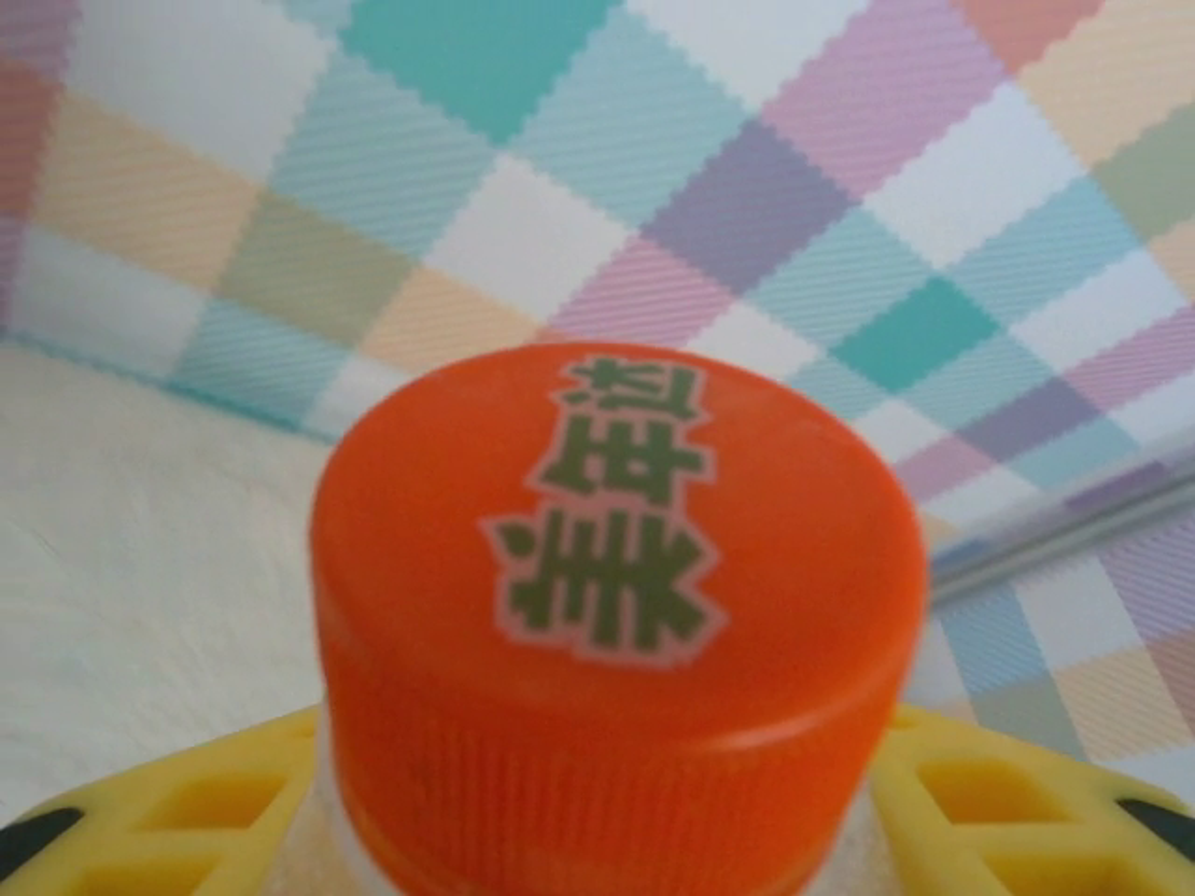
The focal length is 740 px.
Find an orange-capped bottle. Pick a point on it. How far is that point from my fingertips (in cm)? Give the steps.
Where the fingertips would meet: pixel (593, 727), depth ≈ 9.3 cm
Orange-capped bottle: pixel (617, 598), depth ≈ 5.1 cm
Ahead = object depth - fingertip depth = 5.1 - 9.3 = -4.2 cm
Right of the fingertips ≈ 0.1 cm
Down from the fingertips ≈ -2.5 cm
Straight-line distance = √(ahead² + right² + down²) = √((-4.2)² + 0.1² + (-2.5)²) = 4.9 cm
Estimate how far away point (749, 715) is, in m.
0.04
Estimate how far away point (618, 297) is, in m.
0.45
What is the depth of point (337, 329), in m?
0.45
